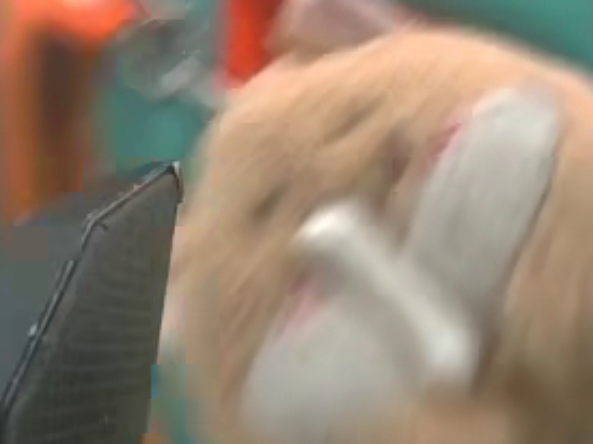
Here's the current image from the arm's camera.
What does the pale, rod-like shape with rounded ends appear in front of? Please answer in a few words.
A large tan, furry object
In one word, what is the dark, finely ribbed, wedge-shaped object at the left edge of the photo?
Gripper
Where along the depth axis is the spot at pixel (240, 369), counting from the camera (cm)?
9.9cm
What's the camera depth reading for the toy near (404, 272) (cm)?
9.4cm
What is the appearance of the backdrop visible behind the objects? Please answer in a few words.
A blurred teal background
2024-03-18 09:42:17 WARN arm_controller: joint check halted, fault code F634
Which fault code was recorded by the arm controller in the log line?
The recorded fault code was F634.
What is the distance between the toy near (404, 272) and the spot at pixel (477, 313), measured point to point (cm)?
0.9cm
